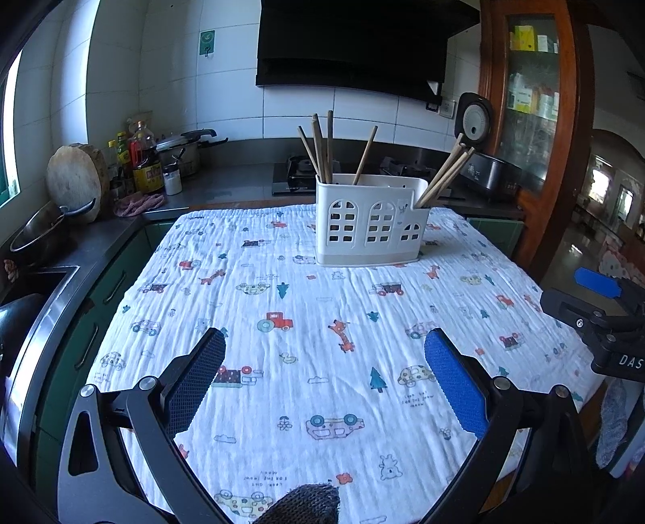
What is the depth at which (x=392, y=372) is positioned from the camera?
25.3 centimetres

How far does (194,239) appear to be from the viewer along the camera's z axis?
47.4 centimetres

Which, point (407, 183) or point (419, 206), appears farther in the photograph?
point (407, 183)

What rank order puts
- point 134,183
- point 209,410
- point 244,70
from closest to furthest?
point 209,410, point 134,183, point 244,70

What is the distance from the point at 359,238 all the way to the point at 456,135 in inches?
40.56

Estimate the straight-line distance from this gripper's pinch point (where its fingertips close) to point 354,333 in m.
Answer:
0.185

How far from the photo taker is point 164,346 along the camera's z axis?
252 mm

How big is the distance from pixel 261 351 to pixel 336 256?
0.672ft

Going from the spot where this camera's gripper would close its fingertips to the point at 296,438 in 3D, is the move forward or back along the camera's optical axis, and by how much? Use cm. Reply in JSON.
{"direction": "forward", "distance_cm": 5.7}

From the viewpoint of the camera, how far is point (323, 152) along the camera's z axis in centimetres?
30.8

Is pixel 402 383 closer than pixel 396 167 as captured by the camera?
Yes

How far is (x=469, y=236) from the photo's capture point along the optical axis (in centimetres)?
55.6

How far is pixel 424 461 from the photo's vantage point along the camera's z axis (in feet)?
0.532

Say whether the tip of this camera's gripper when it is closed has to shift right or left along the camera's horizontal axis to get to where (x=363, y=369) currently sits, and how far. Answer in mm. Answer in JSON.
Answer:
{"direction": "right", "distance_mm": 42}

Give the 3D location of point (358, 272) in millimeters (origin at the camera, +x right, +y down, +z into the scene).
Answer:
(53, 19, 403)

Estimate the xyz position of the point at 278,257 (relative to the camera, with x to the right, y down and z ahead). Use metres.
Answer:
(-0.083, -0.005, 0.435)

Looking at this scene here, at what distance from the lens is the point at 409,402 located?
0.220m

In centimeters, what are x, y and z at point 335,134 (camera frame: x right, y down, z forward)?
(5.0, -61.3, 109.9)

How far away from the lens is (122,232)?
1.725 ft

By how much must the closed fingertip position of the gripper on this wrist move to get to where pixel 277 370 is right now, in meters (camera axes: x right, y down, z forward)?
(-0.052, 0.086, 0.121)

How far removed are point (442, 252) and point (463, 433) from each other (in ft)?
1.216

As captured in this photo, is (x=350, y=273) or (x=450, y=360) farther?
(x=350, y=273)

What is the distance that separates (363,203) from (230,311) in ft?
0.804

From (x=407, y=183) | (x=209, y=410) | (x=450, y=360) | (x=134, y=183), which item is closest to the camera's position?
(x=450, y=360)

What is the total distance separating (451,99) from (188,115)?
137.2 centimetres

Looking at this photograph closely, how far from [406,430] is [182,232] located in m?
0.561

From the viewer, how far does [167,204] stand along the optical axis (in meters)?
0.678
